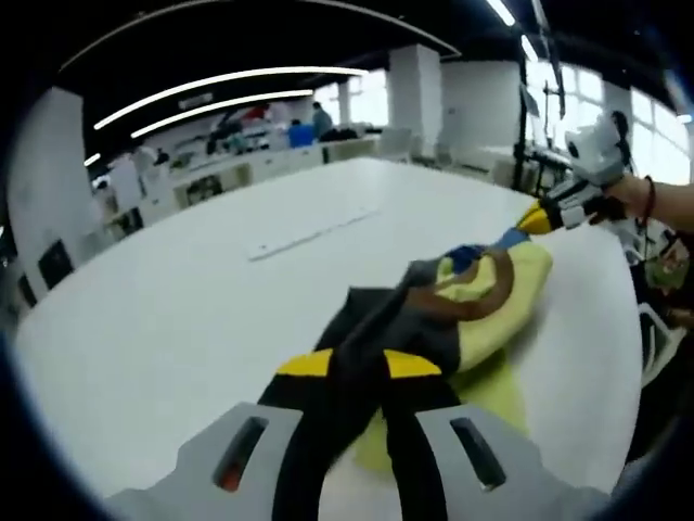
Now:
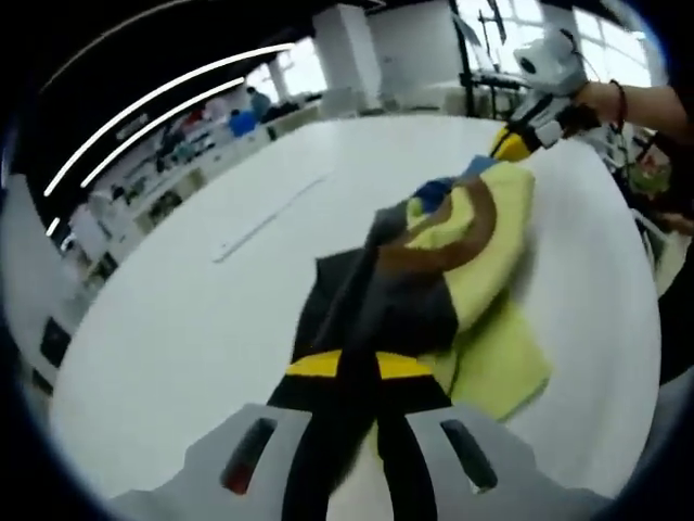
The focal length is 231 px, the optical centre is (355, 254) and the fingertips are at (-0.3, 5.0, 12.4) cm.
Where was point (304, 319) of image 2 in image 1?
[326, 336]
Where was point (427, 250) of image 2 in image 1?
[450, 300]
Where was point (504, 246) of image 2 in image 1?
[512, 315]
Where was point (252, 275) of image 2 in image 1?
[283, 283]
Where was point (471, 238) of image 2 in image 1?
[486, 301]
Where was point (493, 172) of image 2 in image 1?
[520, 249]
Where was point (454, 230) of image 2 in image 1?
[474, 292]
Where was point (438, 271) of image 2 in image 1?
[454, 320]
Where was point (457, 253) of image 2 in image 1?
[472, 310]
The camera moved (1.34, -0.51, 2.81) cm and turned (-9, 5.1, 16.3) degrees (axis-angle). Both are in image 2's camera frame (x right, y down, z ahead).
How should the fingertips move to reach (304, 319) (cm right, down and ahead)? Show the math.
In image 1: (326, 336)
Lens distortion: too large to triangulate
Depth ≈ 17.6 cm
Right of the camera ≈ -4.1 cm
Down from the camera ≈ 5.2 cm
Offset = (right, down, depth) − fingertips = (-4.1, 5.2, 17.6) − (-0.3, 5.0, 12.4) = (-3.8, 0.2, 5.2) cm
Between the fingers? no
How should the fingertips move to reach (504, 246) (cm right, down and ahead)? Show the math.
In image 1: (512, 315)
Lens distortion: too large to triangulate
Depth ≈ 13.6 cm
Right of the camera ≈ 10.3 cm
Down from the camera ≈ -0.5 cm
Offset = (right, down, depth) − fingertips = (10.3, -0.5, 13.6) − (-0.3, 5.0, 12.4) = (10.6, -5.5, 1.2) cm
Between the fingers? no
